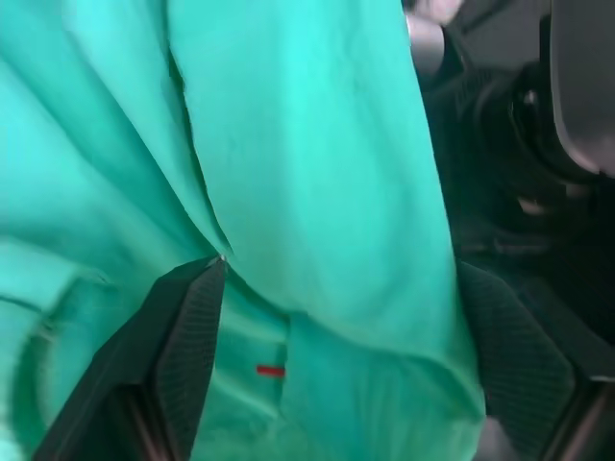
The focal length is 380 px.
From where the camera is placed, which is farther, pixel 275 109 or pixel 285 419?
pixel 285 419

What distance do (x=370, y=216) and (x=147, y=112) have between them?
0.198 ft

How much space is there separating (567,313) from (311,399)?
75 mm

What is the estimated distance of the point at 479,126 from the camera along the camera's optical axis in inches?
8.80

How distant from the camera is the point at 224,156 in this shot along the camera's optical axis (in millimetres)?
96

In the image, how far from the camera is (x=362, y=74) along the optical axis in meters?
0.088

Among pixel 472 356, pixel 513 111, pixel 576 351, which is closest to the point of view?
pixel 576 351

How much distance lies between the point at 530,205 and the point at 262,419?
0.618 ft

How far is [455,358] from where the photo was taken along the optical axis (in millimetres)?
85

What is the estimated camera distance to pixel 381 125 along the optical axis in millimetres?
89

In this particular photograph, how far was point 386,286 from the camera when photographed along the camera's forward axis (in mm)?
92

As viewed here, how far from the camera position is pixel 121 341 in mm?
66

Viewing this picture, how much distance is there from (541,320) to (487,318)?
1.9 cm

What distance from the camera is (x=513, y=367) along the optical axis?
0.257 ft

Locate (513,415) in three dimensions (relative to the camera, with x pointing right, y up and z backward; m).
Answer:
(0.042, -0.037, -0.076)

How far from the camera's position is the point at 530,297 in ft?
0.236

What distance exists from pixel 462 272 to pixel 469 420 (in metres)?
0.033

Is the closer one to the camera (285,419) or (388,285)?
(388,285)

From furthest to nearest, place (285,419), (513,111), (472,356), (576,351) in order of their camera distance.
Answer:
(513,111) > (285,419) > (472,356) > (576,351)

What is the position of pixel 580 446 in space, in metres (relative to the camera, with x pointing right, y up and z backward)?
(0.046, -0.036, -0.063)

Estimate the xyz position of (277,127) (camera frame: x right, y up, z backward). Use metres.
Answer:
(-0.008, 0.026, -0.092)
